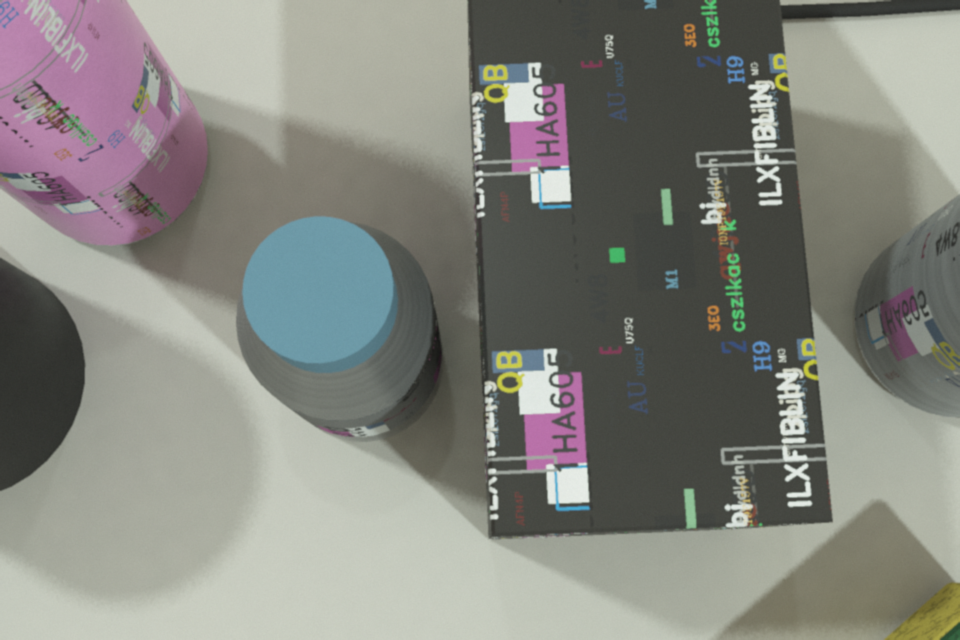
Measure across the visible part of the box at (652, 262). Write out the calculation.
True size: about 6.9 cm
Endpoints: (477, 270), (805, 256)
Size in pixels = sqrt((805 - 477)^2 + (270 - 256)^2) = 328 px
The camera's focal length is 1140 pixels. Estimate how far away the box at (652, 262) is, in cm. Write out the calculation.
Depth = focal length * true size / size in pixels = 1140 * 6.9 / 328 = 24.0 cm
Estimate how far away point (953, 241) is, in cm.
24.9
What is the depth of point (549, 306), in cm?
23.6
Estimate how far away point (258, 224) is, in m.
0.32
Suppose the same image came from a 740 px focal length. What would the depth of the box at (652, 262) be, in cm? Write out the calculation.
Depth = focal length * true size / size in pixels = 740 * 6.9 / 328 = 15.6 cm
